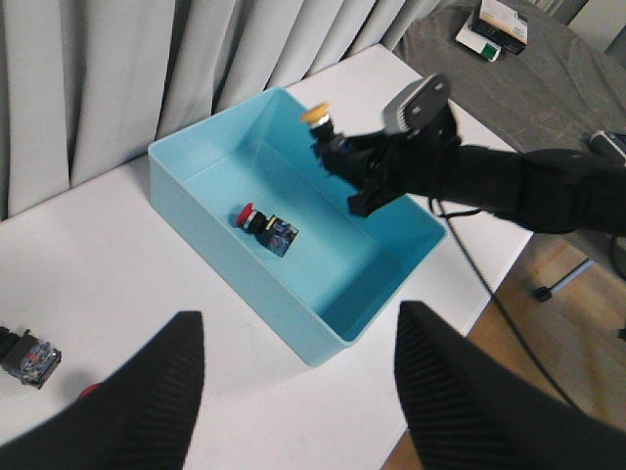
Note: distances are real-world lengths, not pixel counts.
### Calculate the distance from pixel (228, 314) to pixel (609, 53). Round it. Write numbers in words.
Sixty-five inches.

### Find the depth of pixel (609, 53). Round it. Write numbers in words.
Sixty-four inches.

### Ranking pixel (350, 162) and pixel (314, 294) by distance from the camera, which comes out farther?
Pixel (314, 294).

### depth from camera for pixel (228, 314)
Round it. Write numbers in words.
Twenty-two inches.

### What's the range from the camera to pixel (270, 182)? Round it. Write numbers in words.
Twenty-seven inches.

